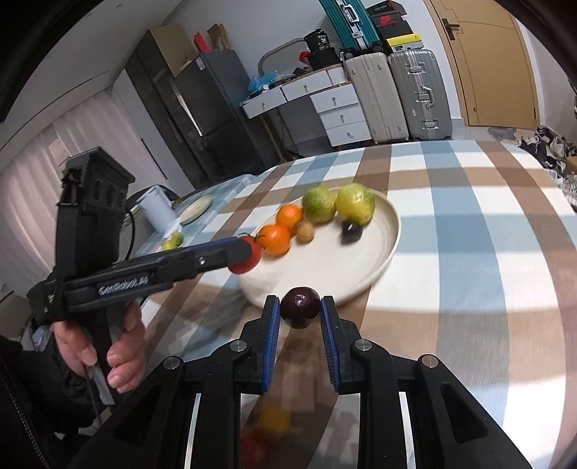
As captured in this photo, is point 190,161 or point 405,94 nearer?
point 405,94

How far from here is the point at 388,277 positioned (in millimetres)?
193

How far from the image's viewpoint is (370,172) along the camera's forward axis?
35.5 centimetres

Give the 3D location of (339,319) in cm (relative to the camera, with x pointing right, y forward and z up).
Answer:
(1.9, 9.6, -3.2)

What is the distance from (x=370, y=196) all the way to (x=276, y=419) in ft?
0.759

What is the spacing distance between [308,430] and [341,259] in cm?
16.9

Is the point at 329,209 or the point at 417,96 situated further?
the point at 417,96

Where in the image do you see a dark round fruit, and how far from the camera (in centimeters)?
(300, 307), 11.0 centimeters

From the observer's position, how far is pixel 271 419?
118 mm

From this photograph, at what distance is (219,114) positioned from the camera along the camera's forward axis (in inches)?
65.71

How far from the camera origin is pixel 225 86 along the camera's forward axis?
4.887 ft

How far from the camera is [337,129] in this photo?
1.512m

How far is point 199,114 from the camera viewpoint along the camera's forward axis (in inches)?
67.70

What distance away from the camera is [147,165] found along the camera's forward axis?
2518mm

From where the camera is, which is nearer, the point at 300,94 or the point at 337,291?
the point at 337,291

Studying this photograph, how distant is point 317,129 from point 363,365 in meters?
2.263

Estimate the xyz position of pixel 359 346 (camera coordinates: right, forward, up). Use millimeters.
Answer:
(23, 76, -37)

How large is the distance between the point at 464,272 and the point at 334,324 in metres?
0.149

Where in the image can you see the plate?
(391,231)
